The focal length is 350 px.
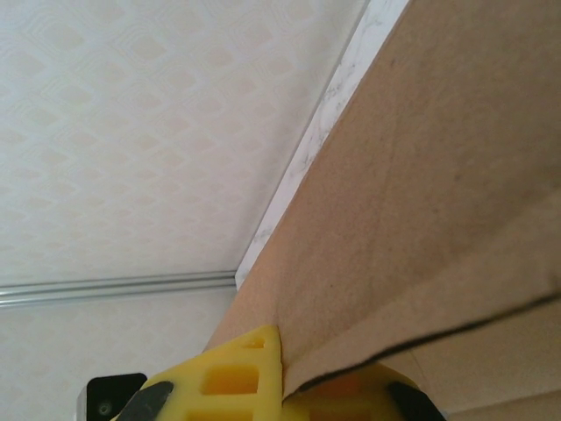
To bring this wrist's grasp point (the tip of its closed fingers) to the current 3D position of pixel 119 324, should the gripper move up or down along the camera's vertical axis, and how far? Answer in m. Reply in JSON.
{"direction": "down", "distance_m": 0.194}

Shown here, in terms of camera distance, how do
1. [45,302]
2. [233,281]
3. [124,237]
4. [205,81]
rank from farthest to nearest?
[233,281] → [45,302] → [124,237] → [205,81]

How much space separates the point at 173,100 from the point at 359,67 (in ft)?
0.685

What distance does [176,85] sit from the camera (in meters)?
0.378

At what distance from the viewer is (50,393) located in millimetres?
609

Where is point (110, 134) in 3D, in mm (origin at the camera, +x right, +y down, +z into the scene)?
(-203, -94, 412)

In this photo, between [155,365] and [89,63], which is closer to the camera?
[89,63]

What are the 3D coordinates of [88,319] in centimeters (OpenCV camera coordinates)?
(-39.1, 21.6, 69.7)

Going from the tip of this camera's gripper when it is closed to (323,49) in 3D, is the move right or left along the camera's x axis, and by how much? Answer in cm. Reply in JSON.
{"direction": "right", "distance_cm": 4.8}

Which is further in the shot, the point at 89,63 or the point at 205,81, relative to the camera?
the point at 205,81

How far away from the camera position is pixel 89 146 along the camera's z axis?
41.8 cm

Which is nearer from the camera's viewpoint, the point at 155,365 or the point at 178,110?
the point at 178,110

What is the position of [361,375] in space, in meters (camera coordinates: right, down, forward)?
(0.016, 0.031, 0.066)

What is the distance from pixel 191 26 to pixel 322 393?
35.5cm

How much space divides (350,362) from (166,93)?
385 mm

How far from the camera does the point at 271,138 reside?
486 mm

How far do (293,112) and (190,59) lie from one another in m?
0.151

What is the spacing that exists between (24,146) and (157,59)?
0.193 metres

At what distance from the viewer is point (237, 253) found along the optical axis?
765 mm

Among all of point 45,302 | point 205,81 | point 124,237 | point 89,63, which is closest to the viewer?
point 89,63

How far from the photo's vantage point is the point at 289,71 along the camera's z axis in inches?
15.80

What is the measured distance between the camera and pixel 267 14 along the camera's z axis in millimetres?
338

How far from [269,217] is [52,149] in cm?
31.5

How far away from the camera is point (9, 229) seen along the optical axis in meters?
0.507

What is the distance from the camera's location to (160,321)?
0.742m

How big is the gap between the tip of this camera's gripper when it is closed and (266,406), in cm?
3.7

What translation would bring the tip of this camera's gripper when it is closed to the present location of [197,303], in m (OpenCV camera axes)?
(-0.191, 0.172, 0.699)
